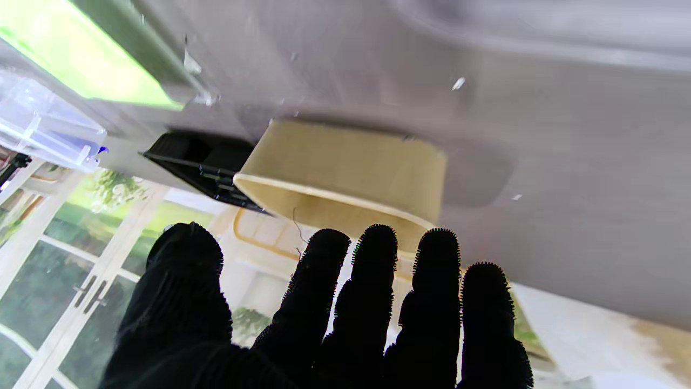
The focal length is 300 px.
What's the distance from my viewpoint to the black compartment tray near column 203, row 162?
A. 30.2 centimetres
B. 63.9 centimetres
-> A
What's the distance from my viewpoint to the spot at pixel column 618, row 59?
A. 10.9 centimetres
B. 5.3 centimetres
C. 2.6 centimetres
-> A
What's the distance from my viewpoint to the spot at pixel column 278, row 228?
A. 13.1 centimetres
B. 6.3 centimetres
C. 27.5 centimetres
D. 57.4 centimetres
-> D
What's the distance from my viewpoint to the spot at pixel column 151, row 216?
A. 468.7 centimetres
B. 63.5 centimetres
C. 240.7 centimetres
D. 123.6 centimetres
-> B
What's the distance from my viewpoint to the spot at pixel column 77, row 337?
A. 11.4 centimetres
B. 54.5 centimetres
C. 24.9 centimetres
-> B
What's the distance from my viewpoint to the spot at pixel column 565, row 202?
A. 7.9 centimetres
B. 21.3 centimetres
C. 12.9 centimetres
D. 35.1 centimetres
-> B
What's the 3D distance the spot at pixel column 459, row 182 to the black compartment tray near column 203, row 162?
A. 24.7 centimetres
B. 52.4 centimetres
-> A
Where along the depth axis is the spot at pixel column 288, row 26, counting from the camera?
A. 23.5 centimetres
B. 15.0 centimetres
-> B
